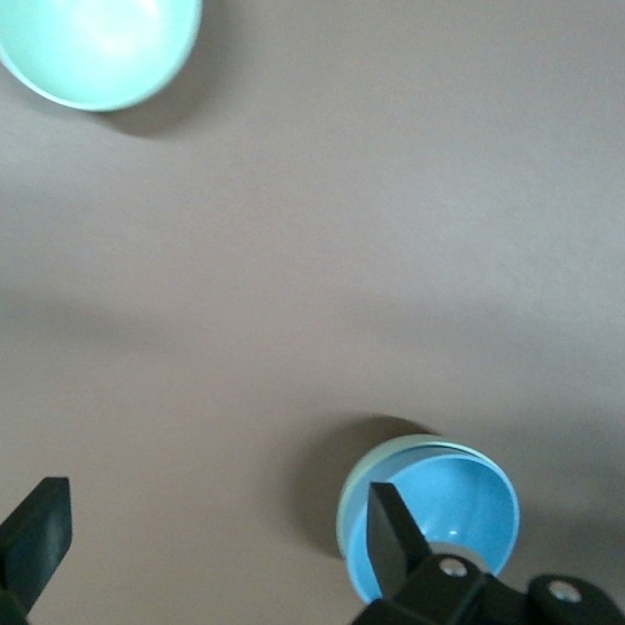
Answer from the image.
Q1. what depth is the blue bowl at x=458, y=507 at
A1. 0.399 metres

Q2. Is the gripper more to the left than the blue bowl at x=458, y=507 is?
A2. yes

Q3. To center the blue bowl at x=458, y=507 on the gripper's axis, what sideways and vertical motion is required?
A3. right by 0.175 metres, down by 0.109 metres

